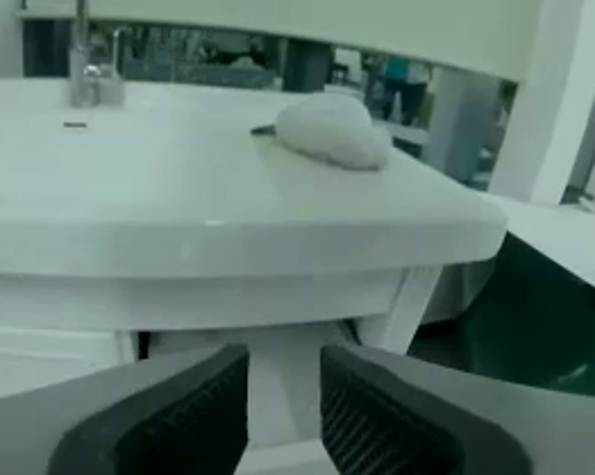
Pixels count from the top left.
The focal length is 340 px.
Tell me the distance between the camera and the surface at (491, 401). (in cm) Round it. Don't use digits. Seven centimetres.
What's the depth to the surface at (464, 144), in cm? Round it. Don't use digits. One hundred forty-two centimetres.
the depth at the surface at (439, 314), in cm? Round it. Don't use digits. Eighty-three centimetres.
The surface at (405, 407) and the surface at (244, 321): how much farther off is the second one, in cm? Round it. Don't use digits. Twenty-six centimetres.
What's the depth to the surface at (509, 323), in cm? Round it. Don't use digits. Sixty-six centimetres.
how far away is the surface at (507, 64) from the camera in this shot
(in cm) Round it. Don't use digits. Ninety-eight centimetres.
